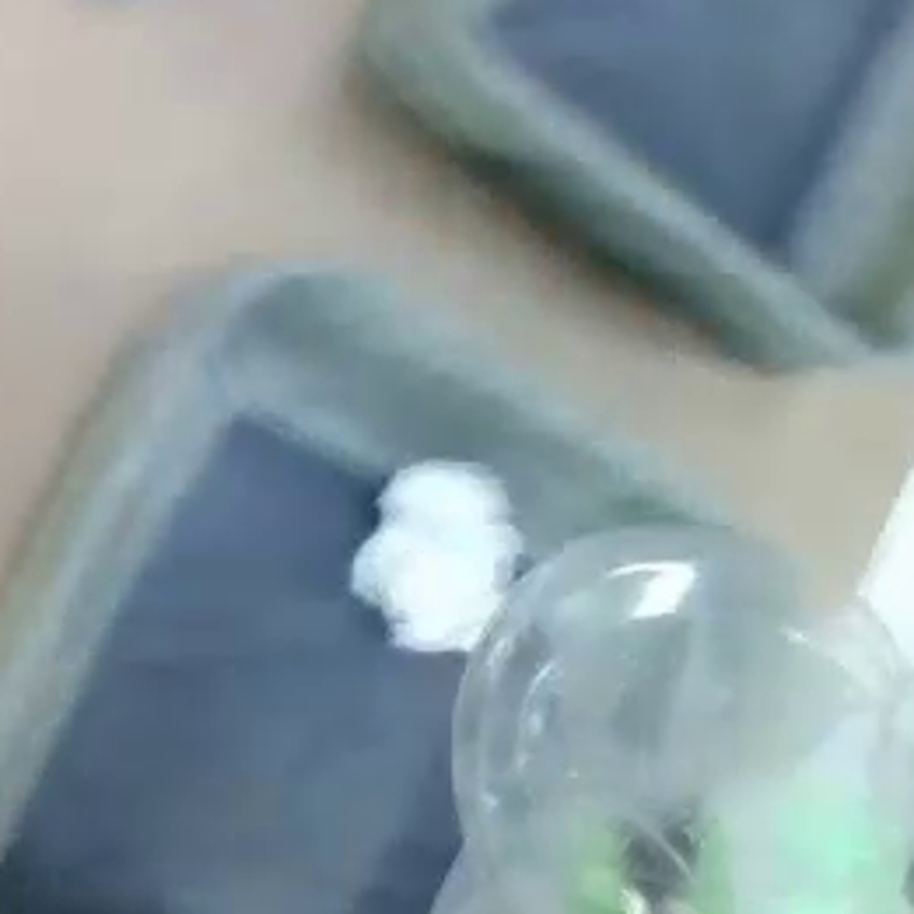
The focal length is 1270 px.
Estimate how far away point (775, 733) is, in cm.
12.1
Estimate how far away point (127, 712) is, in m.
0.414
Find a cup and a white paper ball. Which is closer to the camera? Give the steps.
Cup: at (670, 747), depth ~ 12.1 cm
White paper ball: at (435, 555), depth ~ 42.4 cm
Depths: 12.1 < 42.4
Answer: cup
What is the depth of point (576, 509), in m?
0.460
